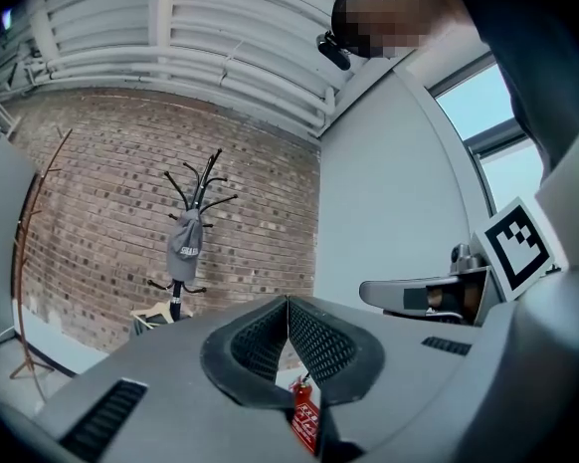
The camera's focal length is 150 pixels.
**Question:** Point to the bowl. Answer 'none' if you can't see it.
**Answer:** none

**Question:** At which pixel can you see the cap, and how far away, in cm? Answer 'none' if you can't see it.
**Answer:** <185, 249>, 48 cm

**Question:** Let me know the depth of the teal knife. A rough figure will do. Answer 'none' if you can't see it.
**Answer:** none

